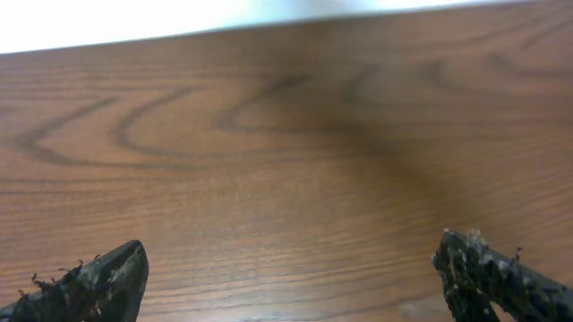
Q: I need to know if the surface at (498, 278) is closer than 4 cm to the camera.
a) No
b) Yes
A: a)
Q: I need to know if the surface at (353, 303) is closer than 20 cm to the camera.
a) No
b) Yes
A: a)
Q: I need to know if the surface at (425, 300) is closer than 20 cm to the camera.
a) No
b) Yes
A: a)
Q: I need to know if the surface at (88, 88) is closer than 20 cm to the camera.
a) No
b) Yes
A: a)
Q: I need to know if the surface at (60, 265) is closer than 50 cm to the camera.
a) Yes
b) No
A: a)
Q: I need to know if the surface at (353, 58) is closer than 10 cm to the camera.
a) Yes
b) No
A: b)
